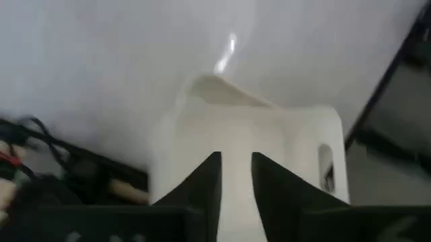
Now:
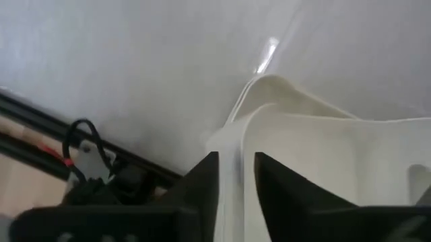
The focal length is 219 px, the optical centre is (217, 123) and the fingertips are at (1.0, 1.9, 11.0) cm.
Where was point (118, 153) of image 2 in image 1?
[71, 150]
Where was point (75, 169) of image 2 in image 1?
[23, 167]
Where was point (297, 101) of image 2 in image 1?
[233, 94]
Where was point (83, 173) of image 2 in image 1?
[32, 171]
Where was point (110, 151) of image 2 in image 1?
[61, 148]
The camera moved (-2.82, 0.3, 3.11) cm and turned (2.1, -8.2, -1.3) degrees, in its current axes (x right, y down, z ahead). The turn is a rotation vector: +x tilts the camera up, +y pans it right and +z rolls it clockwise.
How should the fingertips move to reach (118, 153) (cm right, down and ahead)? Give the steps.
Same point in image 1: (71, 150)
Lens distortion: small
Corrected for the turn = (71, 150) rotated by (-2.1, 8.2, 1.3) degrees = (111, 153)
Parallax in x = 111 - 118 = -7 px, too small to triangulate
Estimated depth ≈ 31.8 cm
Right of the camera = (x - centre x) × depth / focal length = (118 - 217) × 31.8 / 219 = -14.4 cm
Down from the camera = (y - centre y) × depth / focal length = (153 - 123) × 31.8 / 219 = 4.4 cm
From the fingertips = (right, down, depth) - fingertips = (-14.4, 4.4, 31.8) - (1.0, 1.9, 11.0) = (-15.4, 2.5, 20.8) cm
If I closed now, would that point be between the fingertips? no
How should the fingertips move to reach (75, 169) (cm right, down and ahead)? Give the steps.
Same point in image 1: (23, 167)
Lens distortion: small
Corrected for the turn = (23, 167) rotated by (-2.1, 8.2, 1.3) degrees = (71, 167)
Parallax in x = 71 - 75 = -4 px, too small to triangulate
Estimated depth ≈ 28.5 cm
Right of the camera ≈ -18.8 cm
Down from the camera ≈ 6.2 cm
From the fingertips = (right, down, depth) - fingertips = (-18.8, 6.2, 28.5) - (1.0, 1.9, 11.0) = (-19.8, 4.3, 17.5) cm
If I closed now, would that point be between the fingertips? no
